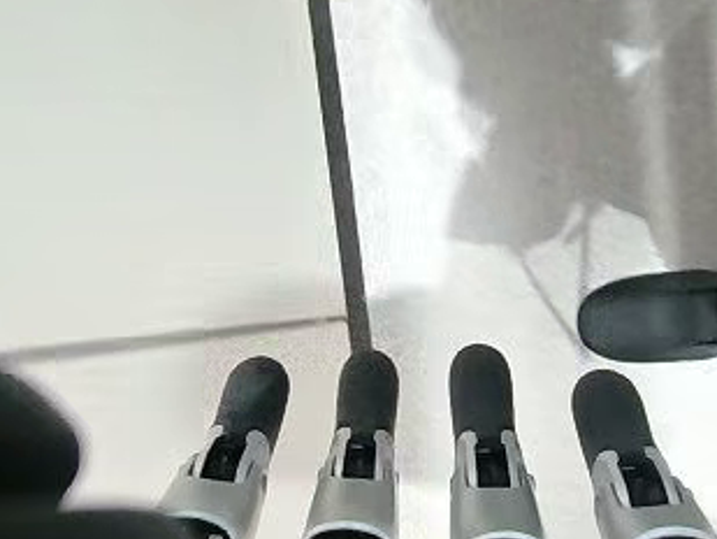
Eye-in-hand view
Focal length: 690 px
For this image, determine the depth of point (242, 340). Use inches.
About 15.8 in
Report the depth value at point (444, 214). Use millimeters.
About 588 mm
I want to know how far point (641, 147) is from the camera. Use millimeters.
About 540 mm
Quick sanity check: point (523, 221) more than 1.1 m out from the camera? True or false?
False
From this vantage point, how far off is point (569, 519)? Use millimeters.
About 538 mm
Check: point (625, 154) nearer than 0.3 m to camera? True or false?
False
